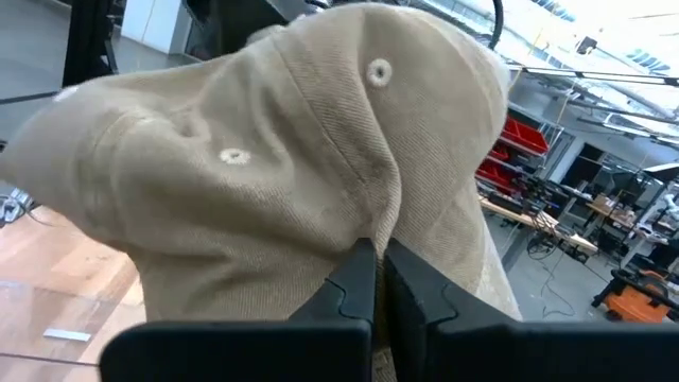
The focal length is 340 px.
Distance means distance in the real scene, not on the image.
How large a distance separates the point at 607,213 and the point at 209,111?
249.33 inches

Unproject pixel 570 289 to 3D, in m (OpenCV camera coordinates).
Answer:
(2.542, 1.071, 3.753)

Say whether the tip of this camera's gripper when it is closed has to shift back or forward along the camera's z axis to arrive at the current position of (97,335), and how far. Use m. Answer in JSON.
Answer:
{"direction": "forward", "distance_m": 0.266}

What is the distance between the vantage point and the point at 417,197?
115 millimetres

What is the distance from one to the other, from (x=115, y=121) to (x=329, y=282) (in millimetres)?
106

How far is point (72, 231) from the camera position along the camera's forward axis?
0.499 m

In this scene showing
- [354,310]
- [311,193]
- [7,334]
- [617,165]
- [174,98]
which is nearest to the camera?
[354,310]

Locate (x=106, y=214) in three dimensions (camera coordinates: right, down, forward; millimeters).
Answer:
(-85, 8, 123)

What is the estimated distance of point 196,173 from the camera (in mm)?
111

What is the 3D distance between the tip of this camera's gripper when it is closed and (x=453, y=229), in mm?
32

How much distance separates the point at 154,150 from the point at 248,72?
0.138 ft

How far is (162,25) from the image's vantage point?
467.2 cm

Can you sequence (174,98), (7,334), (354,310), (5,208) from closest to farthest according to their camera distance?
(354,310) < (174,98) < (7,334) < (5,208)

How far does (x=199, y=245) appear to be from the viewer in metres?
0.115

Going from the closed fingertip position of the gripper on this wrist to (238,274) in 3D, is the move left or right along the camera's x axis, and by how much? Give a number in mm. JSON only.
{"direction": "left", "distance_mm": 45}

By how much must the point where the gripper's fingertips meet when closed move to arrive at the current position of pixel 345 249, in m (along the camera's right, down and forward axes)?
(-0.009, 0.000, 0.000)

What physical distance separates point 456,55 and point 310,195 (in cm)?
7.2

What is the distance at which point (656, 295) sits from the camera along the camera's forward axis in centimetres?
320.1

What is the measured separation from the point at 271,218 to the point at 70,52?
570 mm

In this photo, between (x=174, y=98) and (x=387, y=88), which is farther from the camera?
(x=174, y=98)

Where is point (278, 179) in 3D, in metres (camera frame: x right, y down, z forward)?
(-0.020, -0.004, 0.112)

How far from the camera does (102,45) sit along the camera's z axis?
1.620ft

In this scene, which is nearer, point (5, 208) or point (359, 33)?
point (359, 33)

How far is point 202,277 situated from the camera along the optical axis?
0.382 feet

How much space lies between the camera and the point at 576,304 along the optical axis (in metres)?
3.447

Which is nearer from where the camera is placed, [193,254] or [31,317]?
[193,254]

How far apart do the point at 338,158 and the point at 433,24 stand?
5.9cm
